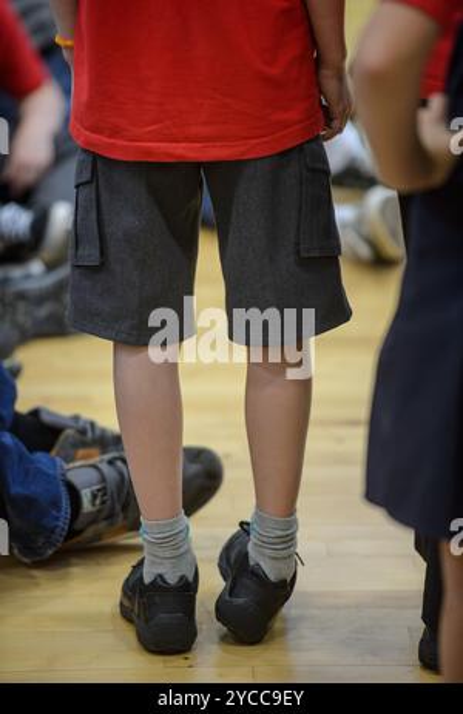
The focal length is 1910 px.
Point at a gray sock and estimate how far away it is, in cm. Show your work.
Position in the image: (273, 545)
Edge pixels: (266, 514), (281, 579)
Size in pixels = √((281 − 266)² + (579 − 514)²) = 67 px
True size ≈ 7.6 cm
Distance from the camera = focal length × true size ÷ size in pixels = 1910 × 7.6 ÷ 67 = 216.7 cm
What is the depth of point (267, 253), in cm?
204.8
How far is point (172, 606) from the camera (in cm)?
214.1
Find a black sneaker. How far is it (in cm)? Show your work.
Position in the image: (247, 591)
Edge pixels: (239, 523), (256, 642)
Size in pixels = √((256 − 239)² + (642 − 523)²) = 120 px
True size ≈ 13.6 cm
Distance from the camera = focal length × true size ÷ size in pixels = 1910 × 13.6 ÷ 120 = 216.5 cm
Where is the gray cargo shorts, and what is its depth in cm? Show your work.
Position in the image: (165, 242)
Edge pixels: (73, 245), (338, 239)
Size in pixels = √((338 − 73)² + (245 − 239)²) = 265 px
True size ≈ 28.6 cm
Distance from the camera = focal length × true size ÷ size in pixels = 1910 × 28.6 ÷ 265 = 206.1 cm
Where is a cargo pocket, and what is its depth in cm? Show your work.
Position in the image: (317, 204)
Edge pixels: (312, 141), (320, 256)
Size in pixels = √((320 − 312)² + (256 − 141)²) = 115 px
True size ≈ 12.5 cm
Distance from the camera = focal length × true size ÷ size in pixels = 1910 × 12.5 ÷ 115 = 207.6 cm
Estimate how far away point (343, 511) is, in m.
2.488
